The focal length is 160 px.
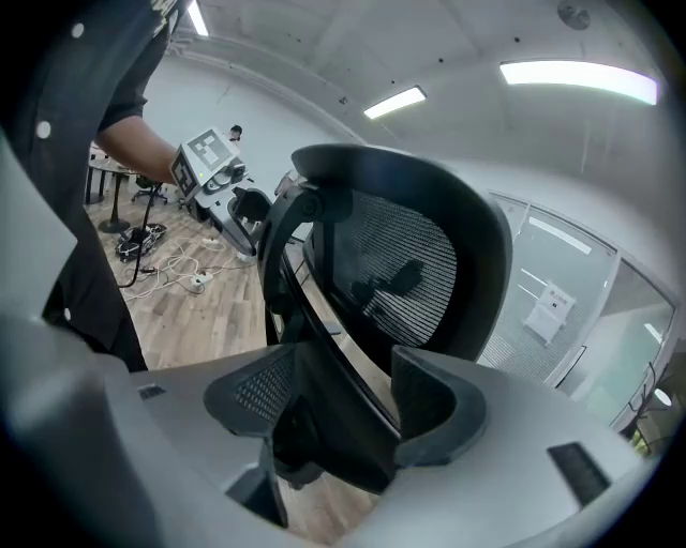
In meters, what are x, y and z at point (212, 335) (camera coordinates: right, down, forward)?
(-0.845, 0.412, 0.832)

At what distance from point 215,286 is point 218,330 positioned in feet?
1.502

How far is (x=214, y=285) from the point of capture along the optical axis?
1168 mm

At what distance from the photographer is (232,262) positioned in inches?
60.56

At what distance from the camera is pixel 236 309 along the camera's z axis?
1111mm

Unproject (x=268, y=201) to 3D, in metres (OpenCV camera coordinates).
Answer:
(-0.134, -0.124, 0.259)

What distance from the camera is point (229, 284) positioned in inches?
50.63

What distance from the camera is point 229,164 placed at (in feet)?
0.590

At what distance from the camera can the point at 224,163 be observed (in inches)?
6.81

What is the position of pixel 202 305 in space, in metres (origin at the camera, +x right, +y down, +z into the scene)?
(-1.040, 0.249, 0.947)

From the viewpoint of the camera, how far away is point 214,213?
0.192 metres

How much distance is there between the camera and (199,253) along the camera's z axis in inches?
52.73

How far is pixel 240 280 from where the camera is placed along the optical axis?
4.588 feet
